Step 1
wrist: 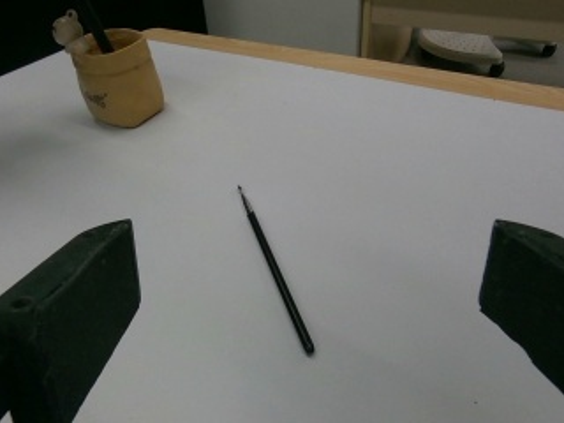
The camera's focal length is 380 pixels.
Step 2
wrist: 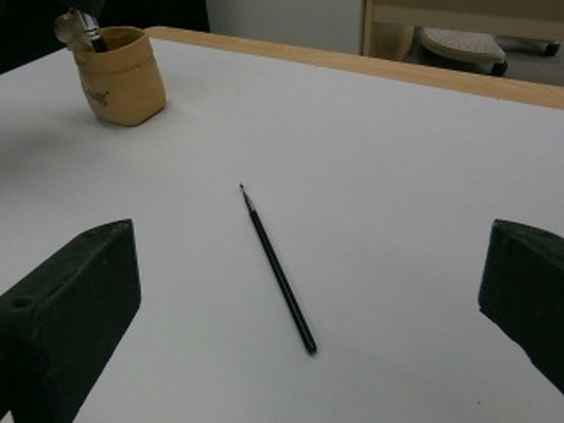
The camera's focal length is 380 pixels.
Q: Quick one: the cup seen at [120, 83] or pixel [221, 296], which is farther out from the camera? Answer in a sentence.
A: The cup seen at [120, 83] is farther.
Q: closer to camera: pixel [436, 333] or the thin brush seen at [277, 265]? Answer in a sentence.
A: Pixel [436, 333] is the nearer one.
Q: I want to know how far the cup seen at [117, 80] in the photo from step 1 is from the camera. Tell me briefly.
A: Somewhere near 0.361 metres.
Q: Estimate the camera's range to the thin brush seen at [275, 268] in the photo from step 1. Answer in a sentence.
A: I'd say 0.242 metres.
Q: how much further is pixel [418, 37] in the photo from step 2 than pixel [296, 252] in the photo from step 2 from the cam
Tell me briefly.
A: by 1.628 metres
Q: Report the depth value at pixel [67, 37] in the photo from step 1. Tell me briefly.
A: Close to 0.351 metres.
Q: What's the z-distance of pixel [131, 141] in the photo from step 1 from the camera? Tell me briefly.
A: Roughly 0.374 metres from the viewpoint.
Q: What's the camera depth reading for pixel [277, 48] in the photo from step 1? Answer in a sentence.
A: I'd say 0.577 metres.
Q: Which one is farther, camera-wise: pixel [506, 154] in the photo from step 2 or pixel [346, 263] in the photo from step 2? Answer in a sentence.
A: That would be pixel [506, 154] in the photo from step 2.
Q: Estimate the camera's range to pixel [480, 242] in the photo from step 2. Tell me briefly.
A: Looks like 0.248 metres.
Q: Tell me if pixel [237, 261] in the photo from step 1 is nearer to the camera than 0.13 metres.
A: No
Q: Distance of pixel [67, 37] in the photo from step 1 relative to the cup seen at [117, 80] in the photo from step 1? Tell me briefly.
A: About 0.057 metres, straight-line.
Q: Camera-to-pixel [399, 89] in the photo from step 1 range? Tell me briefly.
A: 0.411 metres, roughly.
